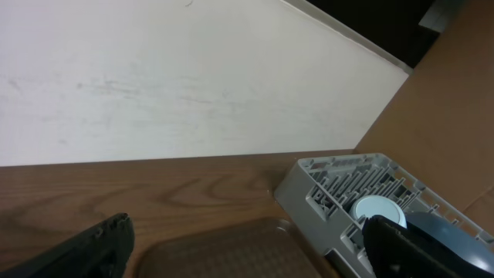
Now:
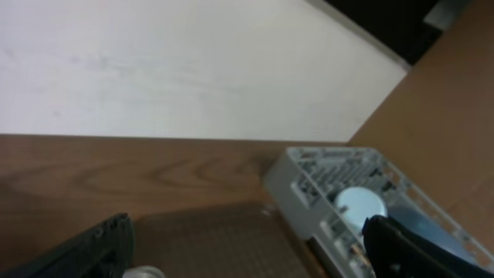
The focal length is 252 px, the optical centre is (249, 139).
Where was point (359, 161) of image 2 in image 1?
[369, 167]
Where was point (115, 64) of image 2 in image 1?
[119, 86]
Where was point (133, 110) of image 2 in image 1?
[139, 131]
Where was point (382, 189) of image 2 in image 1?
[397, 195]
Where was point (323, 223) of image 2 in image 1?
[342, 236]
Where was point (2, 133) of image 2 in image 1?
[5, 165]
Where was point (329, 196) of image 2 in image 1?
[344, 207]
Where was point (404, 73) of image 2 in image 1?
[406, 76]
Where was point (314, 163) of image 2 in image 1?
[325, 173]
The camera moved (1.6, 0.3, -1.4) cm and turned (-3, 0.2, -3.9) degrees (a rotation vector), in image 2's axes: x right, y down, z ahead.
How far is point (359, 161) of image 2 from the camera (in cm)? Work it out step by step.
In image 1: (369, 167)
Lens distortion: small
With the camera's turn undone = (369, 167) rotated by (3, -0.2, 3.9) degrees = (366, 162)
Disparity in x = 366 - 359 = 7 px, too small to triangulate
Depth ≈ 82.8 cm
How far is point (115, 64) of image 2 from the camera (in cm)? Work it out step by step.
In image 1: (119, 86)
Lens distortion: small
With the camera's turn undone = (119, 86) rotated by (3, -0.2, 3.9) degrees = (121, 63)
Disparity in x = 121 - 115 = 6 px, too small to triangulate
Depth ≈ 40.3 cm
